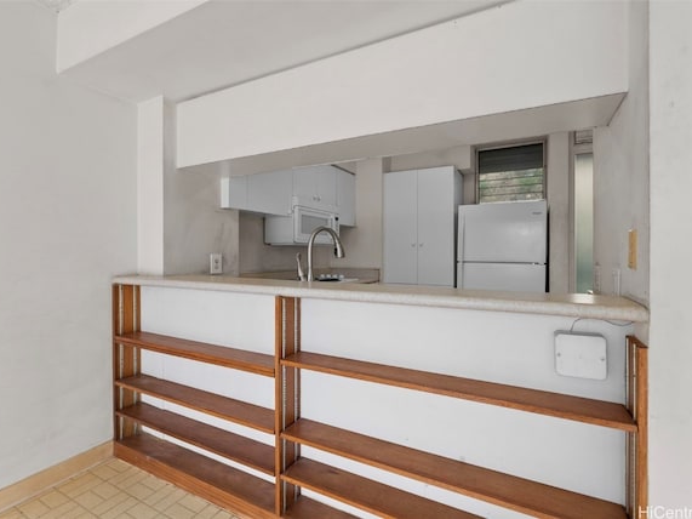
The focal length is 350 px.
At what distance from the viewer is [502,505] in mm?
1008

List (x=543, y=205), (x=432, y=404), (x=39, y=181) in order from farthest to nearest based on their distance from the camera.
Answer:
1. (x=543, y=205)
2. (x=39, y=181)
3. (x=432, y=404)

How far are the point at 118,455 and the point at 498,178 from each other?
402 cm

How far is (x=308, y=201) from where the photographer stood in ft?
10.9

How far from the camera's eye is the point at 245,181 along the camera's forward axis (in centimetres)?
251

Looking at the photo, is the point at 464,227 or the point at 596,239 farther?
the point at 464,227

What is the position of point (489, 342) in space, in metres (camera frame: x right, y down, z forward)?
(0.49, 0.29, 1.19)

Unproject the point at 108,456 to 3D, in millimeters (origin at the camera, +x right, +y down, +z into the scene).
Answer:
(-1311, 1089, 1934)

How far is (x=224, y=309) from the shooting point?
1786 millimetres

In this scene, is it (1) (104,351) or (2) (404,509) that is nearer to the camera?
(2) (404,509)

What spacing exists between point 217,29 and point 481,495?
6.26 feet

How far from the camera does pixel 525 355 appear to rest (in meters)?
1.14

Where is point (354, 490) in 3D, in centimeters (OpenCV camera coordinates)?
(3, 88, 133)

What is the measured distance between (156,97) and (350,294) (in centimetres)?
173

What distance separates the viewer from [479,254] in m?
3.24

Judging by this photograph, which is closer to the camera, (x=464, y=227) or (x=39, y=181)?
(x=39, y=181)

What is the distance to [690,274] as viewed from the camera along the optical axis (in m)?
0.83

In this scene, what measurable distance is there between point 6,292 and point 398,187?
10.4 feet

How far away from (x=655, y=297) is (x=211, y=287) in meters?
1.52

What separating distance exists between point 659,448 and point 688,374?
201mm

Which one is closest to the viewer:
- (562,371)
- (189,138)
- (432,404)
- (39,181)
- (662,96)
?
(662,96)

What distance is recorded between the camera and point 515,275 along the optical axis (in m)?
3.11

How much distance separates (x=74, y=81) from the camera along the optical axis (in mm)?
1806
